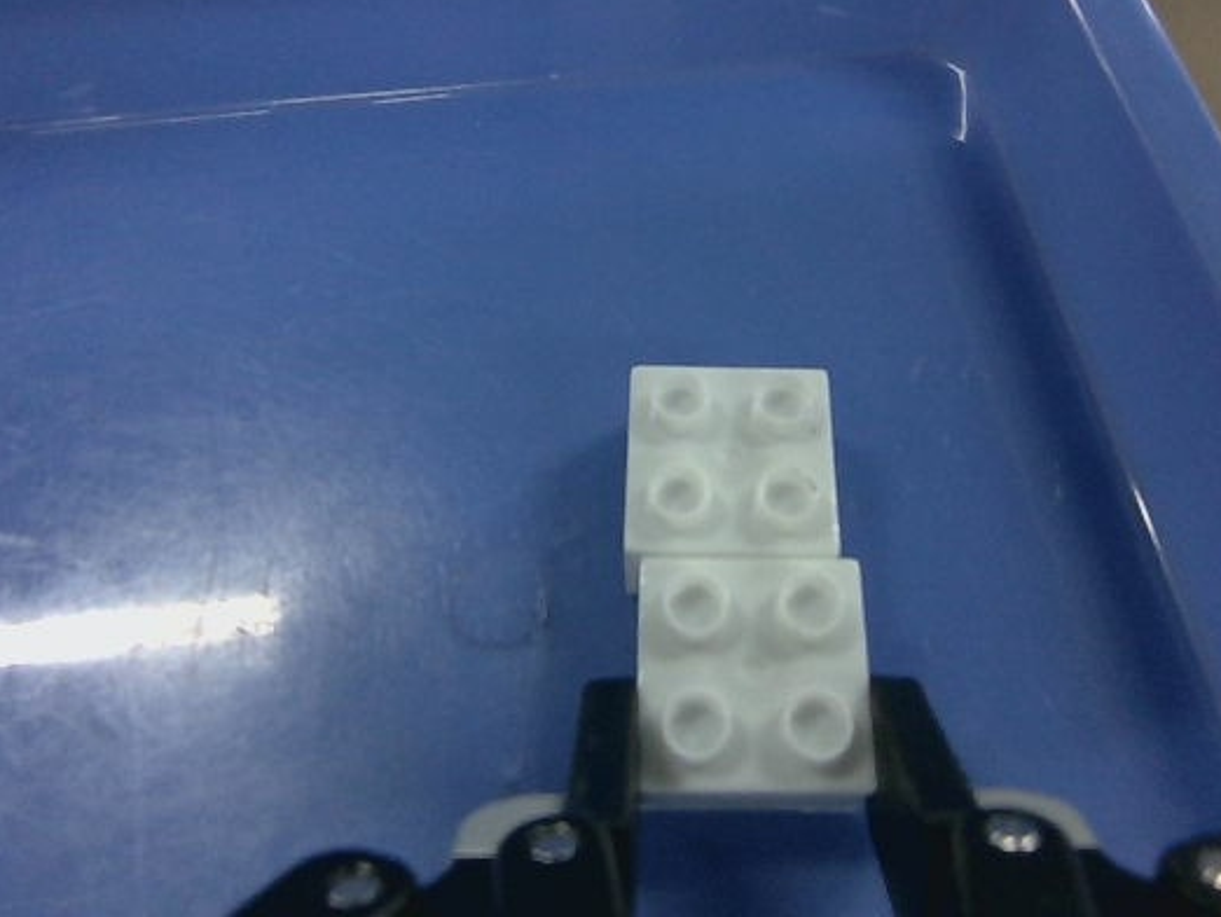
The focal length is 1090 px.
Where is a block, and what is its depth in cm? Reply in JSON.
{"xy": [752, 677], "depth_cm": 14.7}
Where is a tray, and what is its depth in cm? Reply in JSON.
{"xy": [316, 214], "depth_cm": 21.7}
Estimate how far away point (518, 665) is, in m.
0.169
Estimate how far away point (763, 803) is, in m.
0.143
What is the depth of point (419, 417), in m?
0.193
